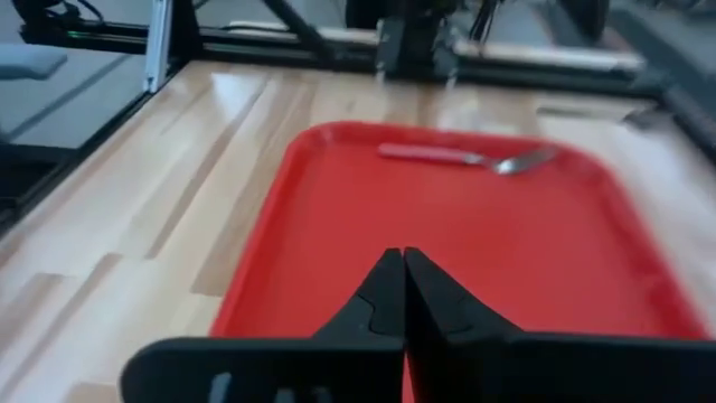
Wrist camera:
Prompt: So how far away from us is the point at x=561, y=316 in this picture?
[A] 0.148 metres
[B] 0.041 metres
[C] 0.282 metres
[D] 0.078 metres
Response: C

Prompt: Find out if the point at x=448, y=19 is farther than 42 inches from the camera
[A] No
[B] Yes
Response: A

